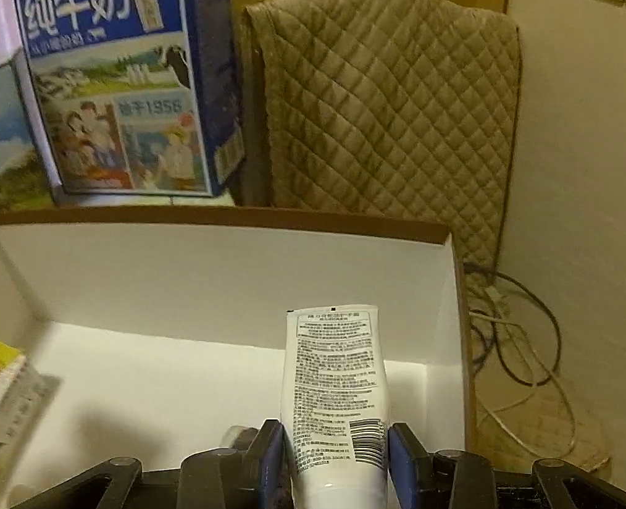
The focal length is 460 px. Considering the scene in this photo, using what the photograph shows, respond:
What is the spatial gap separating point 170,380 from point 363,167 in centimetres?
41.4

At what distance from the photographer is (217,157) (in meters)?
0.470

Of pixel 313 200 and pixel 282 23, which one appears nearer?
pixel 282 23

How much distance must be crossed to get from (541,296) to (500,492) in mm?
733

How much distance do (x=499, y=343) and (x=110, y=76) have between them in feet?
2.259

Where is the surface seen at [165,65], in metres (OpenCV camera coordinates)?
(-0.141, -0.184, 0.402)

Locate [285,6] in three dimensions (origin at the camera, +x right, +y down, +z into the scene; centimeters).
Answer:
(-3.5, -29.4, 48.9)

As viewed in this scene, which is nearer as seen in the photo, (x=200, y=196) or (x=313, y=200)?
(x=200, y=196)

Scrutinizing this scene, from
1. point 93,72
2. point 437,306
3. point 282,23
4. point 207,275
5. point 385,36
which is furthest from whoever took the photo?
point 385,36

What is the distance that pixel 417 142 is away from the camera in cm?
64.1

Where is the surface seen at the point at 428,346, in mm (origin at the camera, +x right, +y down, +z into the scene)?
(75, 59, 290)

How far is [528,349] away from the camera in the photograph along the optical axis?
27.84 inches

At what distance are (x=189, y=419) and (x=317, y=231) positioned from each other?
148 mm

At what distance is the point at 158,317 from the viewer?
32.1cm

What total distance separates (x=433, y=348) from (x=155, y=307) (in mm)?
194

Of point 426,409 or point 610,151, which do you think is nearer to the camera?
point 426,409

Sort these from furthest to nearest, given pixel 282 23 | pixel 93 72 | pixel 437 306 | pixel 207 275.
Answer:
pixel 282 23 → pixel 93 72 → pixel 207 275 → pixel 437 306

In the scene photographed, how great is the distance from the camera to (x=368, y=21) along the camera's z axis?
0.533 metres

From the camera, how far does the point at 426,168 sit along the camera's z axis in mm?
669

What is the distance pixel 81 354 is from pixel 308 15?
436mm

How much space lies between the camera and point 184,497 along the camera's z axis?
0.071 metres

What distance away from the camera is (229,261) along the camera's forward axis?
0.904 ft

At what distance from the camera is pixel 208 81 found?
16.70 inches
